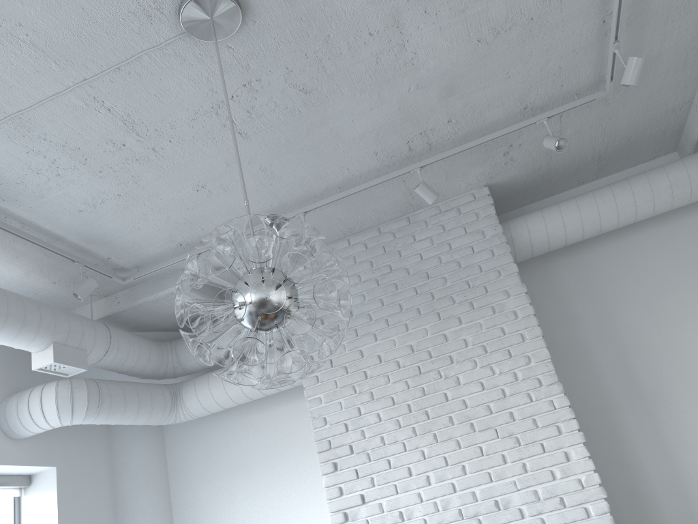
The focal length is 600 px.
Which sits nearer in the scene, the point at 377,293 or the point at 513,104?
the point at 513,104

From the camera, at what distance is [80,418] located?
4.05 m

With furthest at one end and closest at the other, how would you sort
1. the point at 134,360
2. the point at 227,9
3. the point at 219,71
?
1. the point at 134,360
2. the point at 219,71
3. the point at 227,9

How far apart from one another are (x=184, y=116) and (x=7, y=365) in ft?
8.22

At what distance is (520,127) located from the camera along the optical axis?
3585 millimetres

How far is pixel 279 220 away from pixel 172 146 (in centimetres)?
142

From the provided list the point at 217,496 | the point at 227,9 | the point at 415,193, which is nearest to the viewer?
the point at 227,9

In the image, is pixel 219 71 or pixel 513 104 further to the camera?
pixel 513 104

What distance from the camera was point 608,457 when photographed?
13.2ft

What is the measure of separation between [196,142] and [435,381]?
2.12m

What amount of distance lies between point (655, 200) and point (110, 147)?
11.1ft

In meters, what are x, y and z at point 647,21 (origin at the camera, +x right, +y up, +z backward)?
(1.54, 1.24, -3.12)

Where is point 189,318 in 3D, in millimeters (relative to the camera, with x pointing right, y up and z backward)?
(-455, -163, -1730)

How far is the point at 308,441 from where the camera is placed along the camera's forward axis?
473 cm

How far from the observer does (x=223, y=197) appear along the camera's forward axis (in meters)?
3.67

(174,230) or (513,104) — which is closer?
(513,104)

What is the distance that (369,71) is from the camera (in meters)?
2.97

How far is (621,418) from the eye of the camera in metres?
4.07

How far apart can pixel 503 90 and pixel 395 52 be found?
79 cm

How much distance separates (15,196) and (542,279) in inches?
139

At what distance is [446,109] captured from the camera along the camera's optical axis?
339cm

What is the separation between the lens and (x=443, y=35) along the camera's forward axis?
2.86 m

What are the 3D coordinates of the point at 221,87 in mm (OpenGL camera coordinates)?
(-599, 816, -2833)
